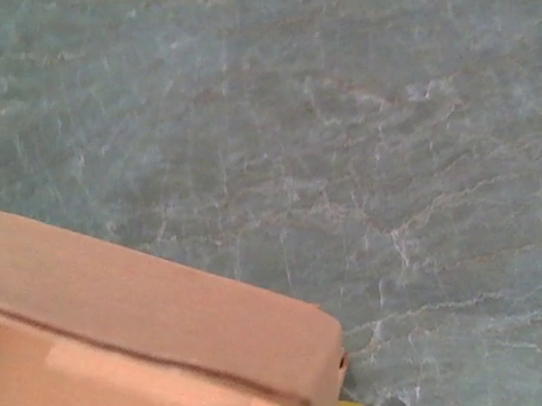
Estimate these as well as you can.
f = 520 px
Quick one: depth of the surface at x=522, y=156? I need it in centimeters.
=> about 24.7 cm
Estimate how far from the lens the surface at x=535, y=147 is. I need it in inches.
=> about 9.7 in
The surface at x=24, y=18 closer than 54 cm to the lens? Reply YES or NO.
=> YES
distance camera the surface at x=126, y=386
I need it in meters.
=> about 0.203 m
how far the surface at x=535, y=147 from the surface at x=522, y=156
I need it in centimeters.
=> about 0.9 cm
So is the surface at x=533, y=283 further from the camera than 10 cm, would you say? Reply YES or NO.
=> YES
